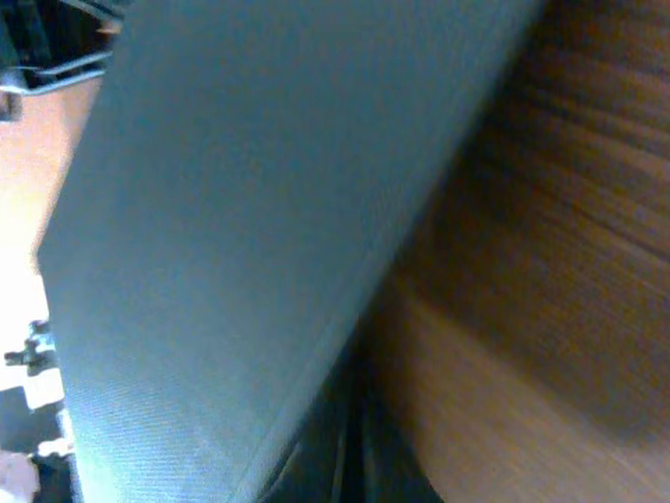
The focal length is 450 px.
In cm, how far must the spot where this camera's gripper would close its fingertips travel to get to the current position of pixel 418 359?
3.9

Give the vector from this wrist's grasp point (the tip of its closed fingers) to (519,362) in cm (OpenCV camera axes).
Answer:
(3.7, -1.0, 0.4)

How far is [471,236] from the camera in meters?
0.104

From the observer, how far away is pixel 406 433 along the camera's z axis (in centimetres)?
14.0

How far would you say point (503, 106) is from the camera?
0.090 meters

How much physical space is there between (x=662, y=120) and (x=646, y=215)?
0.050 feet

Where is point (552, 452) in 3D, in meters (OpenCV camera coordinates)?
(0.047, 0.044, 0.096)

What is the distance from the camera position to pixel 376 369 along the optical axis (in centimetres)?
14.6

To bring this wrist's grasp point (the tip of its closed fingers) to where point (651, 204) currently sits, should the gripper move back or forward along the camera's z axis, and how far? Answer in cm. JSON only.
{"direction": "back", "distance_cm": 2.3}

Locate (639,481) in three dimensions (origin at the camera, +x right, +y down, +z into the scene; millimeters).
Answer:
(57, 43, 81)

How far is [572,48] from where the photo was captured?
0.077 m

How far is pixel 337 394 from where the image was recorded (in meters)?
0.089

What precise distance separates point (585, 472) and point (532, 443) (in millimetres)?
12

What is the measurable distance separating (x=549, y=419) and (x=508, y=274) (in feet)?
0.107

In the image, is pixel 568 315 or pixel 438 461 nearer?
pixel 568 315

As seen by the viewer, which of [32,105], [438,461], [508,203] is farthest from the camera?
[32,105]

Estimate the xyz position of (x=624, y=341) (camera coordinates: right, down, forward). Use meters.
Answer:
(0.052, 0.016, 0.079)

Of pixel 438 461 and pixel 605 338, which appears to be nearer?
pixel 605 338

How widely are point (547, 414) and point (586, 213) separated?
0.045 meters

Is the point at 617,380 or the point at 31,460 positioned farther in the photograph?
the point at 31,460

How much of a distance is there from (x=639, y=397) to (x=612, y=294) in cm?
1.9

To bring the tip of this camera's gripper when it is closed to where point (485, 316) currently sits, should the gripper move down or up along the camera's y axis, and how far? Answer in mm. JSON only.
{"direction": "up", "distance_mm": 19}

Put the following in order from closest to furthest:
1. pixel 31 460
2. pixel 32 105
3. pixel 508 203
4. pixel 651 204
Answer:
pixel 651 204 → pixel 508 203 → pixel 31 460 → pixel 32 105

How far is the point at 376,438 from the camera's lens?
7.1 centimetres

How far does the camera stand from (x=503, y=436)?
0.107 metres

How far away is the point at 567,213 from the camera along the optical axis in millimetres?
84
